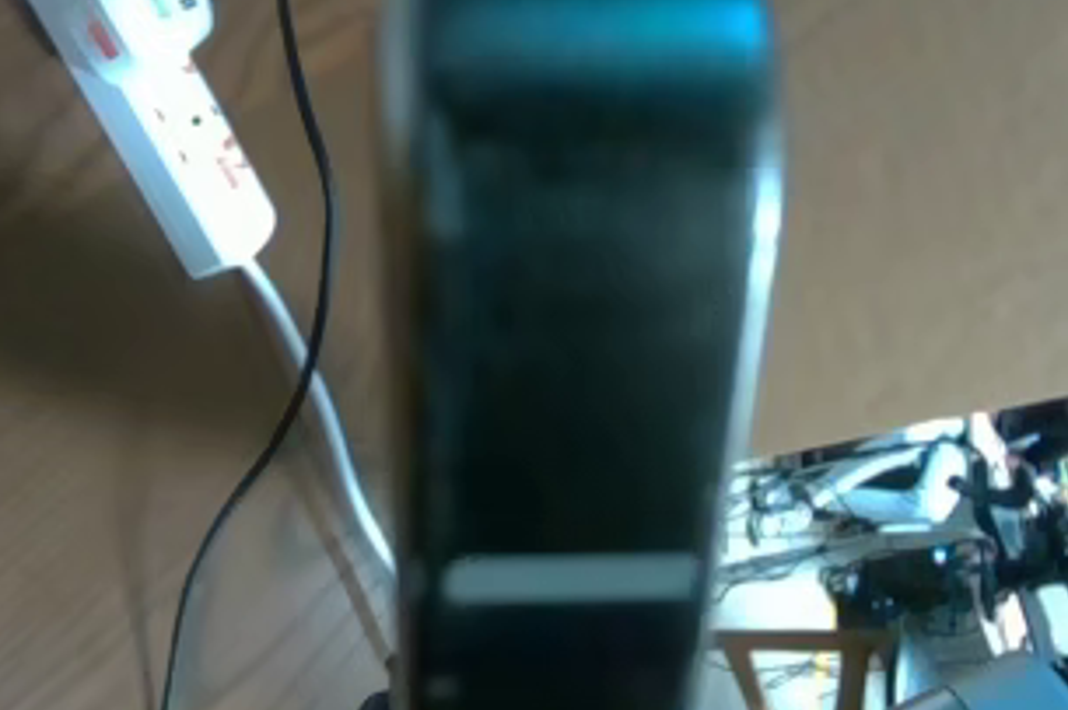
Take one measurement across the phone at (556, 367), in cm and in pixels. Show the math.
Real span ≈ 1.6 cm
Opposite edges: (400, 367), (754, 367)
Span in the image = 754 − 400 = 354 px
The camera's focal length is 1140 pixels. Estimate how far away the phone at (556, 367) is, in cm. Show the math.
Depth = focal length × real span / span in the image = 1140 × 1.6 / 354 = 5.2 cm
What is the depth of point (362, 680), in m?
0.61
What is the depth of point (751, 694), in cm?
248.1
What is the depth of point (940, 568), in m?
2.35
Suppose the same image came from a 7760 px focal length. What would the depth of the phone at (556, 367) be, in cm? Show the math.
Depth = focal length × real span / span in the image = 7760 × 1.6 / 354 = 35.1 cm
